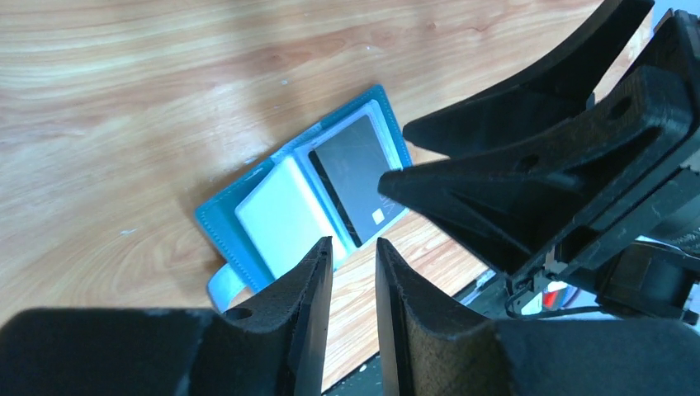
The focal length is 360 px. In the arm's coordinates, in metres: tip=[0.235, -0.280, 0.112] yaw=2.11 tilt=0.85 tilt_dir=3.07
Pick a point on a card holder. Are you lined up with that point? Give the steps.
Card holder: pixel (283, 176)
Spot straight below the gripper: (274, 200)
Offset right in the picture ≈ 0.007 m
Offset up in the picture ≈ 0.013 m
Picture right, in the arm's axes = (cos(yaw), sin(yaw)) = (cos(2.11), sin(2.11)) = (-0.513, 0.858)
Picture up, in the arm's axes = (-sin(yaw), cos(yaw)) = (-0.858, -0.513)
Move = offset right × picture right + offset up × picture up = 0.007 × (-0.513, 0.858) + 0.013 × (-0.858, -0.513) = (-0.015, -0.001) m
Goal = tip + move = (0.235, -0.280) + (-0.015, -0.001) = (0.220, -0.281) m
Distance to move = √((-0.015)² + (-0.001)²) = 0.015 m
Lined up (within 0.02 m)? 0.015 < 0.02, so yes
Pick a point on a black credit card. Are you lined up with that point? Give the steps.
Black credit card: pixel (348, 160)
Spot straight below the gripper: (274, 200)
Offset right in the picture ≈ 0.056 m
Offset up in the picture ≈ 0.021 m
Picture right, in the arm's axes = (cos(yaw), sin(yaw)) = (cos(2.11), sin(2.11)) = (-0.513, 0.858)
Picture up, in the arm's axes = (-sin(yaw), cos(yaw)) = (-0.858, -0.513)
Move = offset right × picture right + offset up × picture up = 0.056 × (-0.513, 0.858) + 0.021 × (-0.858, -0.513) = (-0.047, 0.037) m
Goal = tip + move = (0.235, -0.280) + (-0.047, 0.037) = (0.188, -0.243) m
Distance to move = √((-0.047)² + 0.037²) = 0.060 m
Lined up (within 0.02 m)? 0.060 ≥ 0.02, so no
